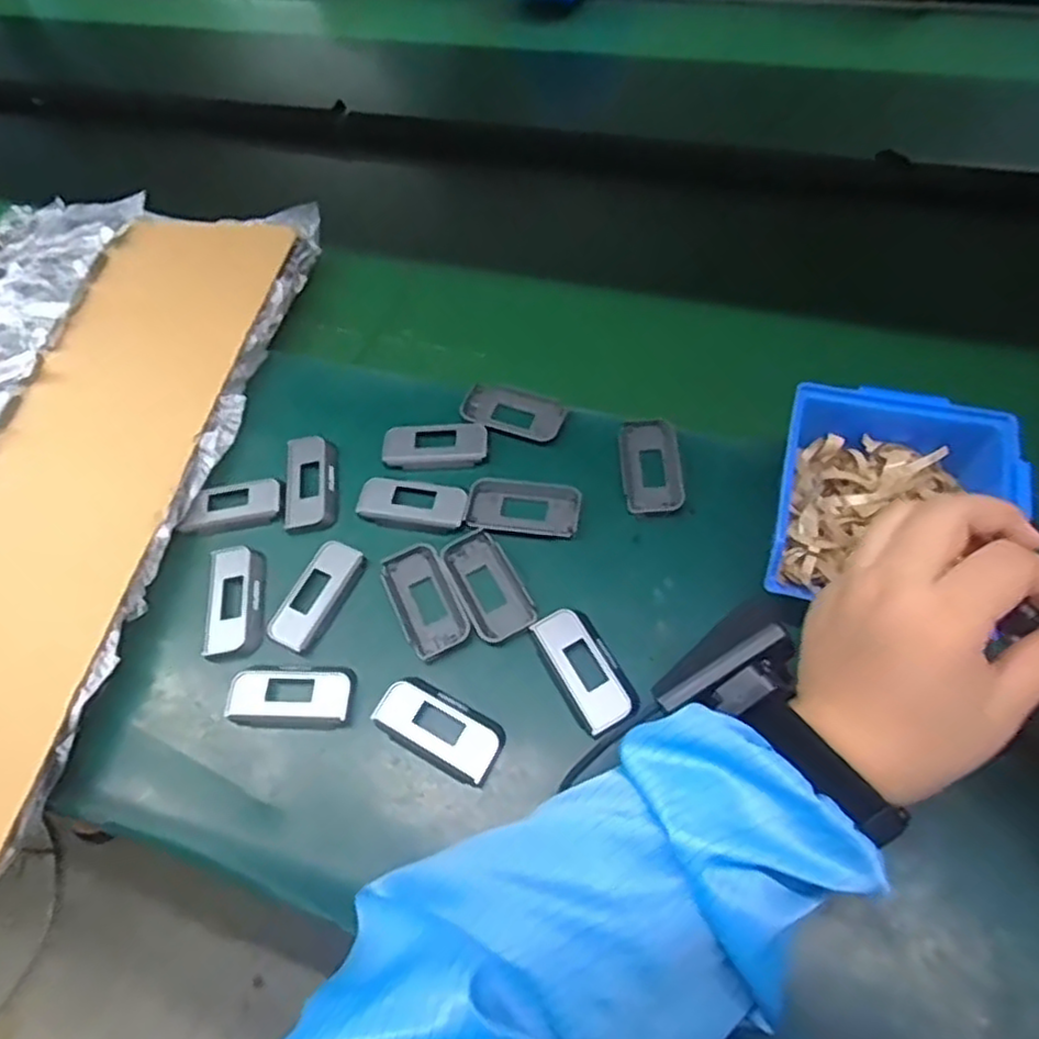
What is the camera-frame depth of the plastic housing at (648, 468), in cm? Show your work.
Edges: (646, 421), (656, 515)
Physical size parallel to the image plane ≈ 6.5 cm
Apparent size = √((656 − 646)² + (515 − 421)²) = 95 px
Focal length ≈ 720 px
Depth = focal length × physical size / apparent size = 720 × 6.5 / 95 = 49.3 cm
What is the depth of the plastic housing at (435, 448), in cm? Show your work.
Edges: (382, 449), (488, 444)
Physical size parallel to the image plane ≈ 7.6 cm
Apparent size = √((488 − 382)² + (449 − 444)²) = 106 px
Depth = focal length × physical size / apparent size = 720 × 7.6 / 106 = 51.6 cm
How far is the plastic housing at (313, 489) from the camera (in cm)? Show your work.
Edges: (310, 436), (310, 530)
Physical size parallel to the image plane ≈ 6.7 cm
Apparent size = 530 − 436 = 94 px
Depth = focal length × physical size / apparent size = 720 × 6.7 / 94 = 51.3 cm
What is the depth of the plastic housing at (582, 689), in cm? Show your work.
Edges: (551, 613), (616, 725)
Physical size parallel to the image plane ≈ 7.6 cm
Apparent size = √((616 − 551)² + (725 − 613)²) = 129 px
Depth = focal length × physical size / apparent size = 720 × 7.6 / 129 = 42.4 cm
